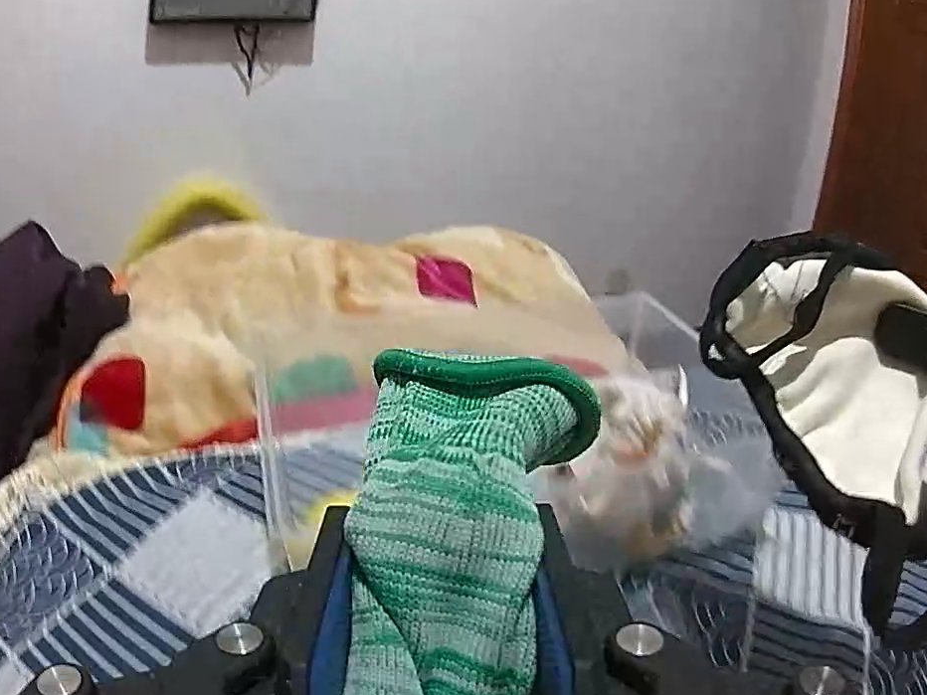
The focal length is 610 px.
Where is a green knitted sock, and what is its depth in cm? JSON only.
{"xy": [444, 528], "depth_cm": 10.2}
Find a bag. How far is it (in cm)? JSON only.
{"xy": [886, 447], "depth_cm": 15.6}
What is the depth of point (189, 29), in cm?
121.5
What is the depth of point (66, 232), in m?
1.335
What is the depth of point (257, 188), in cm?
147.3
